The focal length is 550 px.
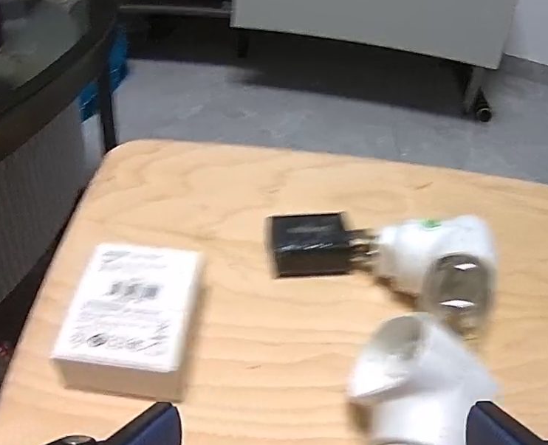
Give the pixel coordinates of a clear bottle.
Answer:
(446, 261)

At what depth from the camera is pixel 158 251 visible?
285mm

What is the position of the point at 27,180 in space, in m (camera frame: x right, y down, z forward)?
(-0.228, -0.043, 0.475)

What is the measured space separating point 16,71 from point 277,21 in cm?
87.4

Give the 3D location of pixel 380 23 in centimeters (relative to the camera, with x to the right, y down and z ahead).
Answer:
(22.3, -43.9, 113.6)

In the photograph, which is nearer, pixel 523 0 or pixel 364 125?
pixel 364 125

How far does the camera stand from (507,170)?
3.889ft

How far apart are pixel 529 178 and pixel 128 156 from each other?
1032mm

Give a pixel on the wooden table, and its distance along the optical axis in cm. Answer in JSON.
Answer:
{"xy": [254, 195], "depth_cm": 37.3}

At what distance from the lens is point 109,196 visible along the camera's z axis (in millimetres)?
360

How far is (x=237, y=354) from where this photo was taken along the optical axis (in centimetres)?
27.0

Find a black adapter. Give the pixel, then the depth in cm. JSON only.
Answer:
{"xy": [309, 244], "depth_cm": 30.7}

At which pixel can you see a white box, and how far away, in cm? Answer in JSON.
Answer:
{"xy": [132, 316], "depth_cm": 25.0}

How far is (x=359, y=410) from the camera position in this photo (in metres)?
0.248

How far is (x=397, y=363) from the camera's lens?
21.0 cm

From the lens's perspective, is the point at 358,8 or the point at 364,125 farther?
the point at 364,125

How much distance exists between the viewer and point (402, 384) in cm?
20.2

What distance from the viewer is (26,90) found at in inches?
13.94

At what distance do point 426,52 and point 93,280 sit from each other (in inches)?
42.31

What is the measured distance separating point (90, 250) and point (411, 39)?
1018 mm

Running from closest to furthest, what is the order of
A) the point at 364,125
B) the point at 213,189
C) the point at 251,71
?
the point at 213,189 < the point at 364,125 < the point at 251,71
